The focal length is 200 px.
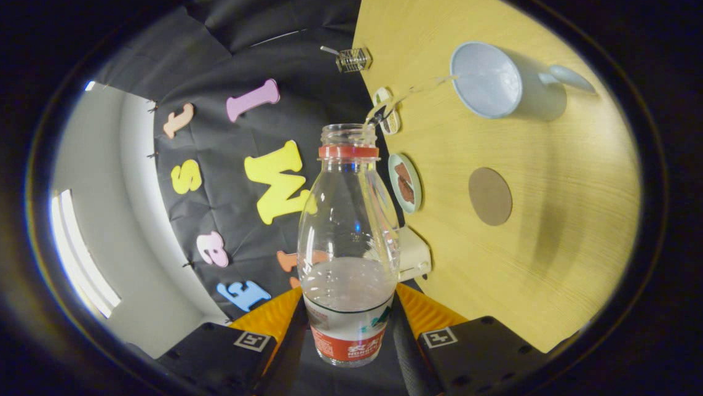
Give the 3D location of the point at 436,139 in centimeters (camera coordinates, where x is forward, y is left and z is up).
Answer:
(36.0, -17.3, 13.6)

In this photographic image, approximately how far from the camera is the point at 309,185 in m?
0.806

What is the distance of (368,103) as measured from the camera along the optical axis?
78.4cm

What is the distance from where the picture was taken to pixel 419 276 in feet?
2.240

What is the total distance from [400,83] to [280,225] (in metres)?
0.759

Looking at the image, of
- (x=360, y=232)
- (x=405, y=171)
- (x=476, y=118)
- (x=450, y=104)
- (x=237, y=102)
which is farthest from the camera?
(x=237, y=102)

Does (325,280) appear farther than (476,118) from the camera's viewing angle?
No

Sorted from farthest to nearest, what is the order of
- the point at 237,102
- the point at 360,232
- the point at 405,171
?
1. the point at 237,102
2. the point at 405,171
3. the point at 360,232

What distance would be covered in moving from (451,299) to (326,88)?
3.388 ft

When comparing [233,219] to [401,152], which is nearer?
[401,152]

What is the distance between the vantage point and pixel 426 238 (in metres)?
0.544

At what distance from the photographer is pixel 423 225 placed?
548 millimetres

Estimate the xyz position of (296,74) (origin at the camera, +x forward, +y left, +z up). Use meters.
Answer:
(0.736, 0.255, 0.678)

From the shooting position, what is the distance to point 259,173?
790 mm

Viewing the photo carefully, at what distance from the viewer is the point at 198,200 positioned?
2.550ft

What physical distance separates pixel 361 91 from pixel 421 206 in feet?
2.123

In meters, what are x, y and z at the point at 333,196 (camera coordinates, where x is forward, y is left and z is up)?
(0.093, 0.009, 0.001)

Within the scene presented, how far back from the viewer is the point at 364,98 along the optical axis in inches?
30.71

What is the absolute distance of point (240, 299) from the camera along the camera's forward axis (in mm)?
835

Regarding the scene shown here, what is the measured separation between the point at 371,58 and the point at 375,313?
68.6cm

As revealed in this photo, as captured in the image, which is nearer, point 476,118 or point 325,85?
point 476,118

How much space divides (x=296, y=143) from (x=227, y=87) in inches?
22.16

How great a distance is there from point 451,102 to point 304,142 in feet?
2.089
